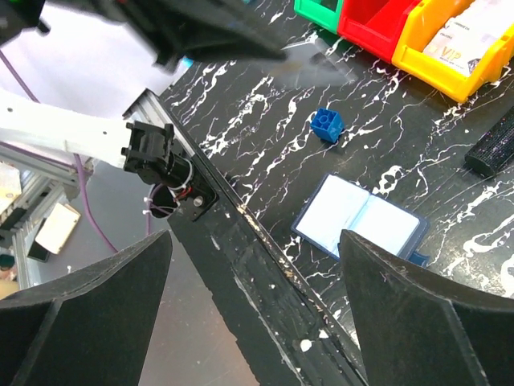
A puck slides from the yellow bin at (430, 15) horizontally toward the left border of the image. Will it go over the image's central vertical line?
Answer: yes
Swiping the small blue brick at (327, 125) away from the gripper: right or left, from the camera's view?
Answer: right
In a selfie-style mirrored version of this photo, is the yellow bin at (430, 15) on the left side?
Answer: yes
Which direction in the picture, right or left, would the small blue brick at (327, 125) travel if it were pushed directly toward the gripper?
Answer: left
